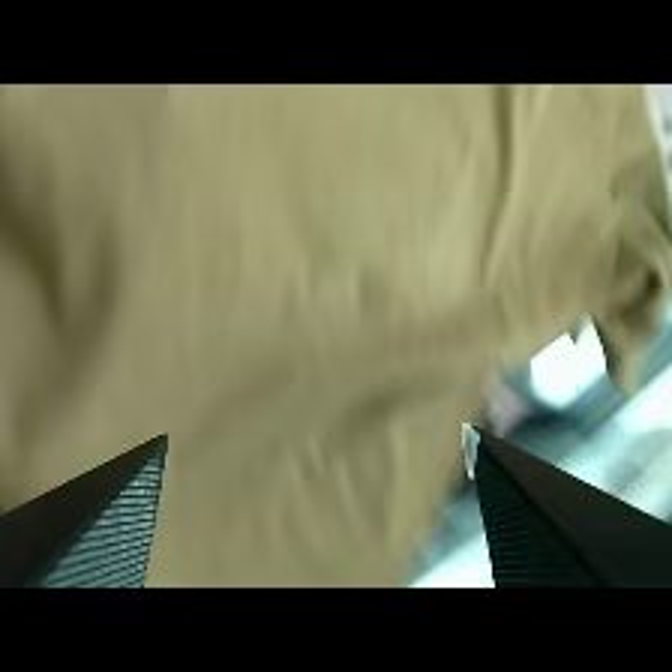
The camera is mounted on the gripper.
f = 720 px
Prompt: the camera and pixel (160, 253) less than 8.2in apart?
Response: No

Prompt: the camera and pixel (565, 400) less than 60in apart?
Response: Yes

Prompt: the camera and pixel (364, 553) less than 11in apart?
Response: No

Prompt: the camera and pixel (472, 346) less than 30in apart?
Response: Yes

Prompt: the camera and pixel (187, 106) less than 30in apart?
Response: Yes

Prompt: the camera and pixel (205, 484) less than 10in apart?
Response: No

